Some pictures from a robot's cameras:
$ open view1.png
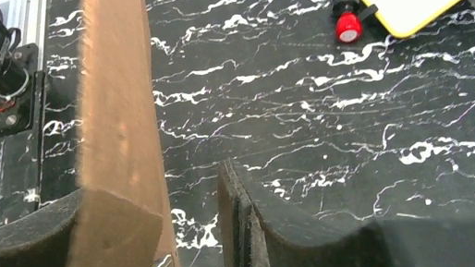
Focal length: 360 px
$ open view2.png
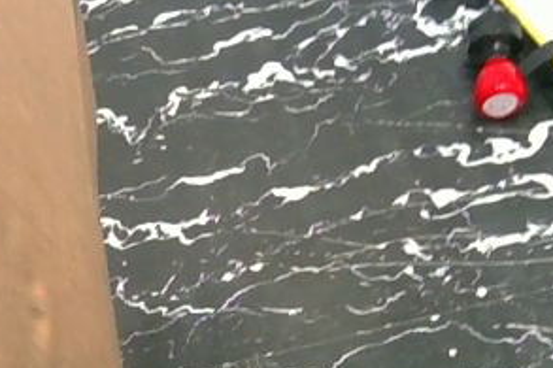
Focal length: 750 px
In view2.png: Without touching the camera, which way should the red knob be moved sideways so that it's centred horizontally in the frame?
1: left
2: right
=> 1
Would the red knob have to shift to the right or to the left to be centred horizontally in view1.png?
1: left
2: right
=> 1
